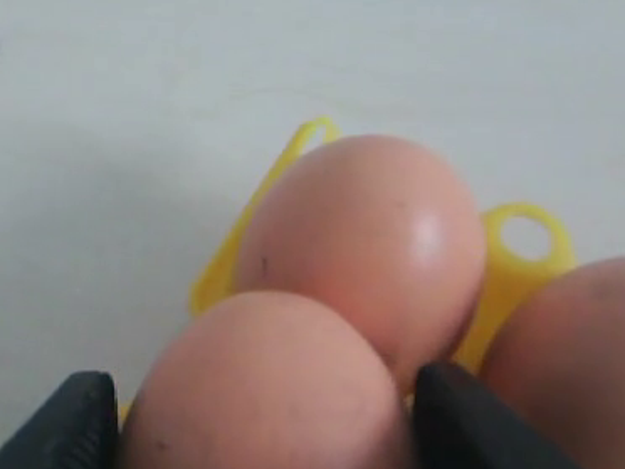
- What distance is there between pixel <224, 429> and pixel <14, 175> in millimeters?
- Roughly 134 millimetres.
- please estimate depth for pixel <363, 426>
Measure in millimeters.
- Roughly 98 millimetres.
- At what distance from the camera does pixel <224, 429> appear in millimeters?
- Roughly 95 millimetres.
- Can you tell how far pixel <357, 226> is from the camera in millimeters?
- Roughly 127 millimetres.
- how far away is pixel <68, 333> from the camera in this shot
Measure in millimeters.
- Roughly 190 millimetres.
- I'd like the distance from the camera to pixel <370, 247>. Measure in millimeters.
- Roughly 126 millimetres.
